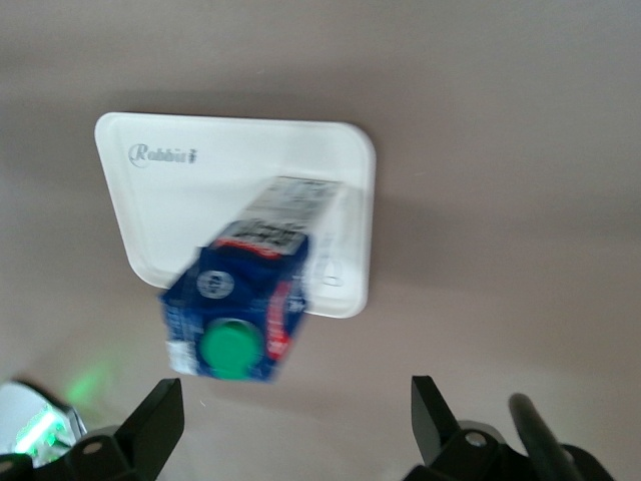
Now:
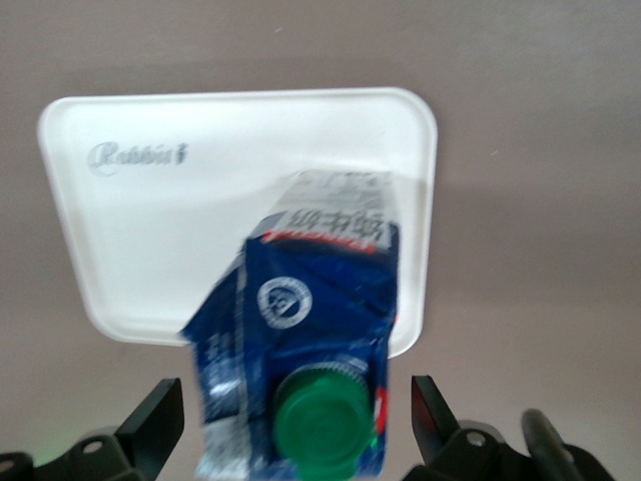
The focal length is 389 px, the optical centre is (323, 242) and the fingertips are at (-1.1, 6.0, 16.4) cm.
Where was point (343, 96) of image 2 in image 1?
[305, 126]
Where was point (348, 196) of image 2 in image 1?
[294, 206]
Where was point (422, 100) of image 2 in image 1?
[364, 133]
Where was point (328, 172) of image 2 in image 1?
[295, 179]
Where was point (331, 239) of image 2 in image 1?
[252, 248]
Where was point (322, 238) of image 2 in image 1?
[247, 247]
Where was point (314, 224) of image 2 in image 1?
[254, 235]
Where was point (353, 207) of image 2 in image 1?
[292, 217]
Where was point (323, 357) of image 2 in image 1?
[230, 315]
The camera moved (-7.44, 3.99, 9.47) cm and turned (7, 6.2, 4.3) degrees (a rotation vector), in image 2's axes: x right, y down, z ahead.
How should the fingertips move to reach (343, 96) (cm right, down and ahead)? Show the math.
In image 1: (305, 126)
Lens distortion: small
With the camera's turn undone = (305, 126) rotated by (-7, -6.2, -4.3) degrees = (257, 178)
Shift in x = 257 - 343 = -86 px
Pixels from centre = 257 - 323 = -66 px
Depth = (focal length × move right - pixels from centre × move ahead) / shift = (389 × (-7.44) - (-66) × 9.47) / (-86) = (-2894.16 - (-625.02)) / (-86) = -2269.14 / (-86) = 26.4 cm
Right of the camera = (x - centre x) × depth / focal length = (343 - 323) × 26.4 / 389 = 1.4 cm
Down from the camera = (y - centre y) × depth / focal length = (96 - 242) × 26.4 / 389 = -9.9 cm
Offset = (right, down, depth) - fingertips = (1.4, -9.9, 26.4) - (-1.1, 6.0, 16.4) = (2.5, -15.9, 10.0) cm
Would closing now pinch that exact spot? no
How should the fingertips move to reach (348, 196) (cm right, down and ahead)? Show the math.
In image 1: (294, 206)
Lens distortion: small
With the camera's turn undone = (294, 206) rotated by (-7, -6.2, -4.3) degrees = (250, 257)
Shift in x = 250 - 348 = -98 px
Pixels from centre = 250 - 323 = -73 px
Depth = (focal length × move right - pixels from centre × move ahead) / shift = (389 × (-7.44) - (-73) × 9.47) / (-98) = (-2894.16 - (-691.31)) / (-98) = -2202.85 / (-98) = 22.5 cm
Right of the camera = (x - centre x) × depth / focal length = (348 - 323) × 22.5 / 389 = 1.4 cm
Down from the camera = (y - centre y) × depth / focal length = (196 - 242) × 22.5 / 389 = -2.7 cm
Offset = (right, down, depth) - fingertips = (1.4, -2.7, 22.5) - (-1.1, 6.0, 16.4) = (2.5, -8.7, 6.1) cm
Would closing now pinch that exact spot? no
